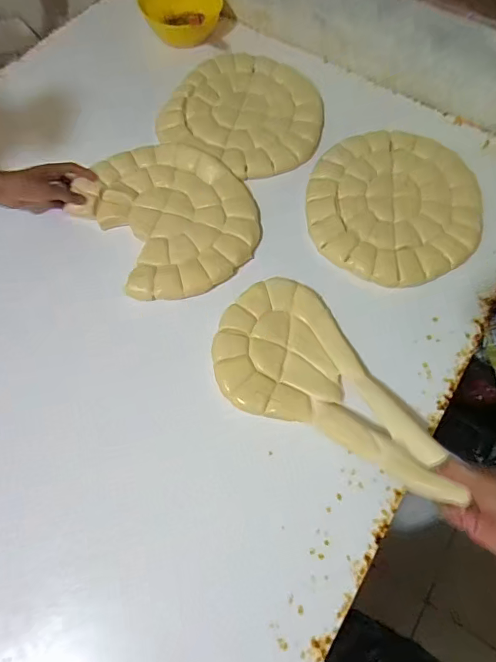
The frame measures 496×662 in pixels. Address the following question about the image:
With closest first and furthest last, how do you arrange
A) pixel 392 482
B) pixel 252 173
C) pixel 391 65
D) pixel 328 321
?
pixel 392 482 < pixel 328 321 < pixel 252 173 < pixel 391 65

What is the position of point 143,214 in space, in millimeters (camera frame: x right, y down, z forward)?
(-170, -190, 735)

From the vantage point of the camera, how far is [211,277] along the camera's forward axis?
0.67 meters

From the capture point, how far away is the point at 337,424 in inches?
23.00

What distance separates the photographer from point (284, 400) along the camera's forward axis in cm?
60.1

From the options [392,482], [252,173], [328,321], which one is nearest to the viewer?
[392,482]

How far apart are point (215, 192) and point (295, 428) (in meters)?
0.40

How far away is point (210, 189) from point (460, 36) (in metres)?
0.50

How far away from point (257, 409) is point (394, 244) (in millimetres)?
340

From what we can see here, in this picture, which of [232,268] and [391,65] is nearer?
[232,268]

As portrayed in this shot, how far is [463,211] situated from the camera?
2.386 ft

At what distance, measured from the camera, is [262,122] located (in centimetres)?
82.0

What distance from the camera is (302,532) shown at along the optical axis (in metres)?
0.55

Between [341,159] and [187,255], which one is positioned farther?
[341,159]

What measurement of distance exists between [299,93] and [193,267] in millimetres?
432

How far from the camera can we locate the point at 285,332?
63.9 cm

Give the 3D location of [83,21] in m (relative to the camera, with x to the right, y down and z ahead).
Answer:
(-0.345, -0.651, 0.946)

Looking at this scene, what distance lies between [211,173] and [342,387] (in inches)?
16.59

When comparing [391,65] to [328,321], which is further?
[391,65]

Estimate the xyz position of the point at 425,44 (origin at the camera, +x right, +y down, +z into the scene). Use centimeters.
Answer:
(32.0, -51.7, 81.3)

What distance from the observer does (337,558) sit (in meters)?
0.54

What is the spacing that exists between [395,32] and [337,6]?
0.12 meters

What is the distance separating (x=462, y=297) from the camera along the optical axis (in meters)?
0.69
